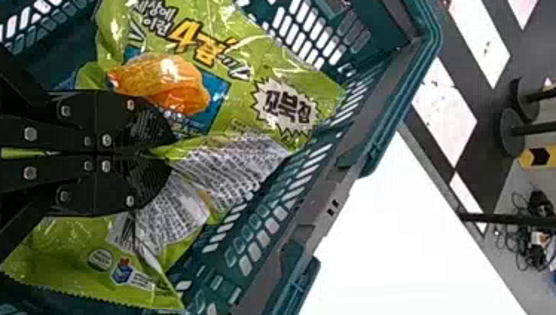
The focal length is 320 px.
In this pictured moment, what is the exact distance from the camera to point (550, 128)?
75.57 inches

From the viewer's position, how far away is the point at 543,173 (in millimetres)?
2144

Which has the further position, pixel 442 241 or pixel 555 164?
pixel 555 164

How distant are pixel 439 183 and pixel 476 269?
135.8cm

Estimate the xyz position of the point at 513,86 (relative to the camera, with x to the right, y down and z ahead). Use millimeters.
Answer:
(1639, -493, 2255)

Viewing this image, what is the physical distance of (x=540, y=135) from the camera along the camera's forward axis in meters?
2.19

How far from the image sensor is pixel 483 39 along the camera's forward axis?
211.3cm

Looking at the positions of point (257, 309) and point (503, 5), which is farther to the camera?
point (503, 5)

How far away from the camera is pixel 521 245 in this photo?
206.4cm

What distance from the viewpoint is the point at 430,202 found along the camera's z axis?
0.45 meters

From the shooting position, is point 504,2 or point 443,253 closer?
point 443,253

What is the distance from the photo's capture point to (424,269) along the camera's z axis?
428mm

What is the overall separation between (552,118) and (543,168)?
0.46m

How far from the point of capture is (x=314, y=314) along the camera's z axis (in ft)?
1.10

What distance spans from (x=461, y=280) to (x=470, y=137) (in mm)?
1719

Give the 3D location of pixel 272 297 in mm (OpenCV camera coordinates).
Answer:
(-2, 63, 145)

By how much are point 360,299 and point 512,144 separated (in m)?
2.24

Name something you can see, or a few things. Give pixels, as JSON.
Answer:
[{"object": "bag", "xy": [290, 72]}]
